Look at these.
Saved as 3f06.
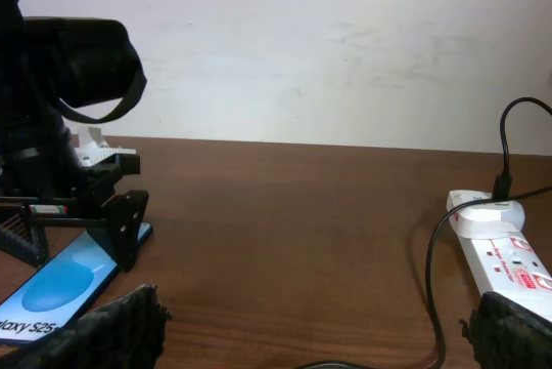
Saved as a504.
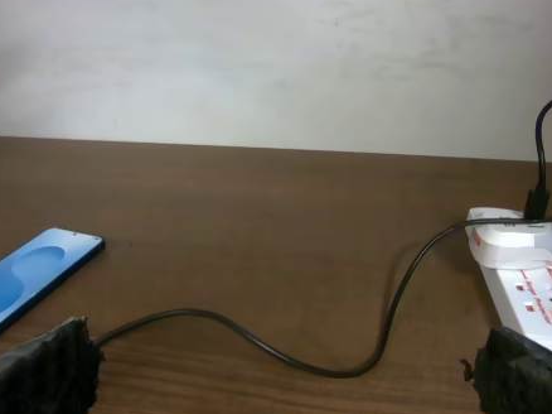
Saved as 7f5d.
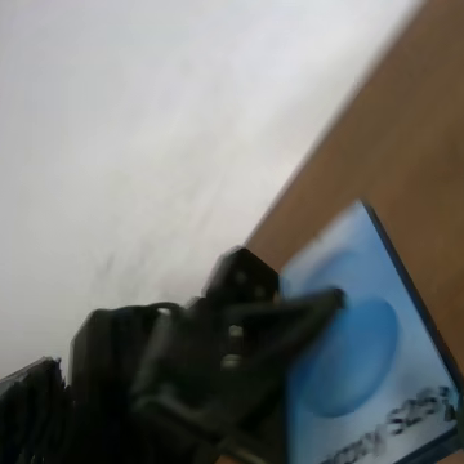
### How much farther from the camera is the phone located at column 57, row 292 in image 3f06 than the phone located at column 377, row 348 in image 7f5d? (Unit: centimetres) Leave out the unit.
13.0

